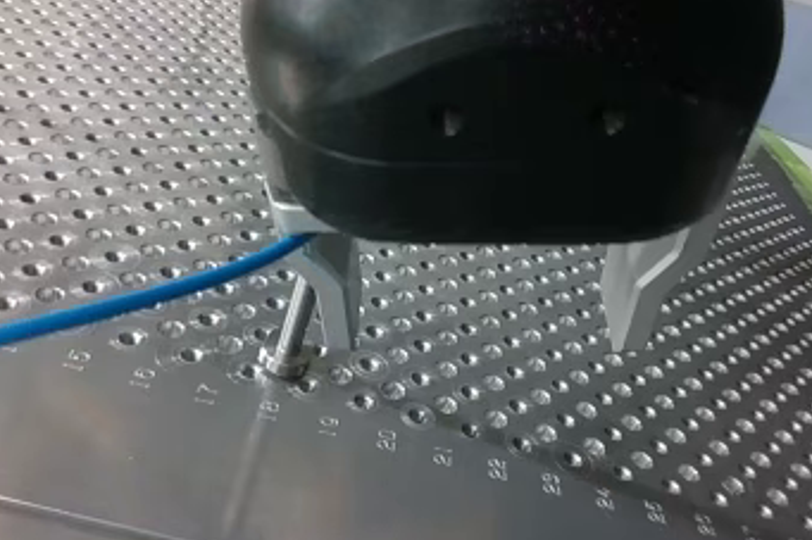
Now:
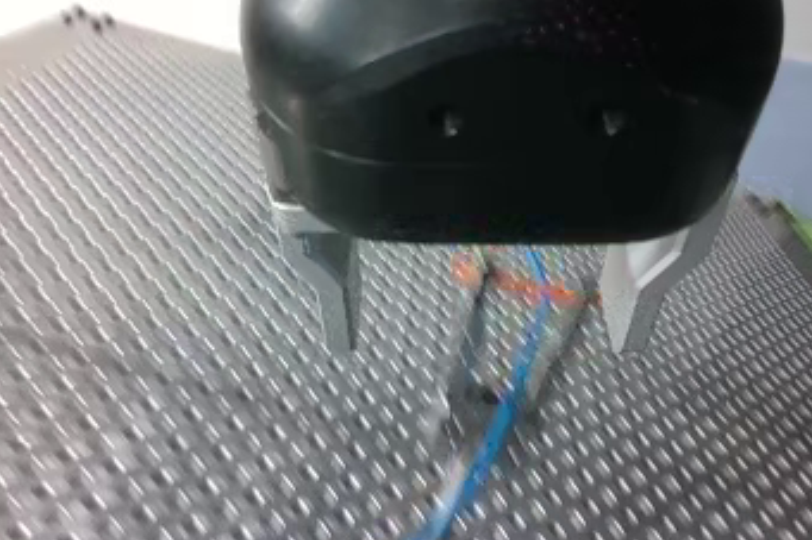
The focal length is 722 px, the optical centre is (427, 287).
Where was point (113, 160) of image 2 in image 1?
out of view
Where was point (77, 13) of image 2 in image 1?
out of view
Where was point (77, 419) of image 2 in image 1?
out of view
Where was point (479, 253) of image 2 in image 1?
hidden
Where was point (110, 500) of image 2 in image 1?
out of view
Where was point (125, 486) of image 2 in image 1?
out of view
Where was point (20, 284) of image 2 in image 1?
out of view
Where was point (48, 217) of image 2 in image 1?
out of view
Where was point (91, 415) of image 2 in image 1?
out of view
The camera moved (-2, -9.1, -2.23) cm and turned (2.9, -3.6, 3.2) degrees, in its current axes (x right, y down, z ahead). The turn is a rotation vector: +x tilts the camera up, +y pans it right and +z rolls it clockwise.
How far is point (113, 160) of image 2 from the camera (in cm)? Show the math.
In image 1: out of view, so can't triangulate
Depth by eye ≈ 52.8 cm
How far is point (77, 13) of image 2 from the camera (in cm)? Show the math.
In image 1: out of view, so can't triangulate
Depth by eye ≈ 77.6 cm
